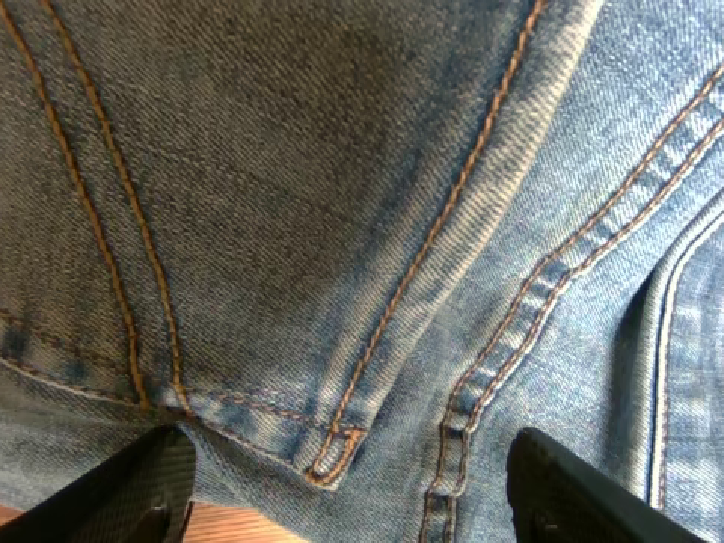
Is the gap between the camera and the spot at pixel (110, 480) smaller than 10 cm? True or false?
true
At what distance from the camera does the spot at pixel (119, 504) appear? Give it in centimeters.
7
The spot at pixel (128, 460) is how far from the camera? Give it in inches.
3
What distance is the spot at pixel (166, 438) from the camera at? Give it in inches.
3
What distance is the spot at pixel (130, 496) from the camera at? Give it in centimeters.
7
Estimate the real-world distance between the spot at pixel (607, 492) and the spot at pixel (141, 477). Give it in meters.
0.07
